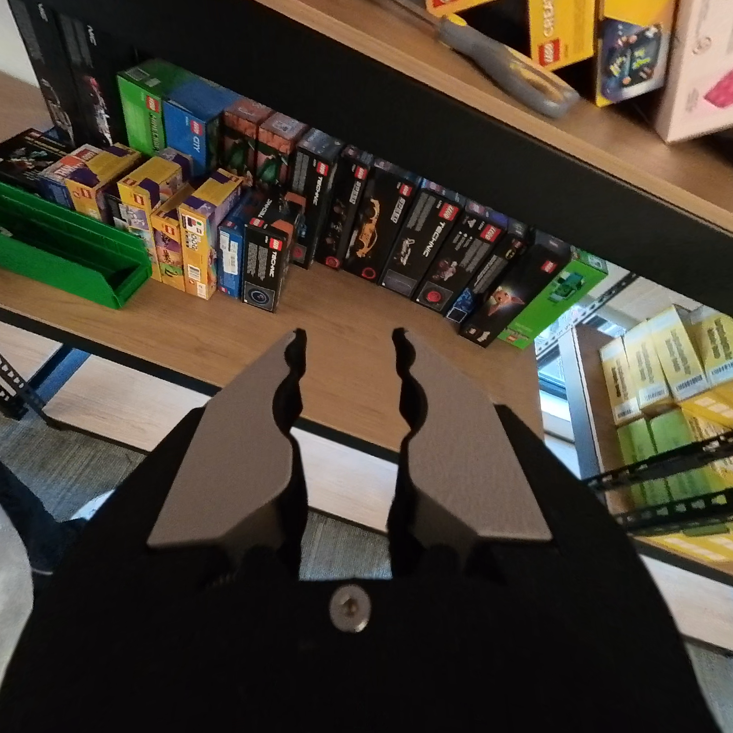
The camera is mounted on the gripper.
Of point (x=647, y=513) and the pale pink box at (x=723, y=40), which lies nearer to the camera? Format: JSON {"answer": "pale pink box at (x=723, y=40)"}
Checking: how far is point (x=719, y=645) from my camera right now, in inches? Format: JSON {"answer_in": 51.8}
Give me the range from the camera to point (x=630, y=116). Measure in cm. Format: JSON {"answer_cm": 33.6}
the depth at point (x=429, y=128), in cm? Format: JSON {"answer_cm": 24.5}
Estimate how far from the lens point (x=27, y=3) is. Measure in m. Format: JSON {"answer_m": 0.502}
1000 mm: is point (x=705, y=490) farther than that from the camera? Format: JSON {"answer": false}
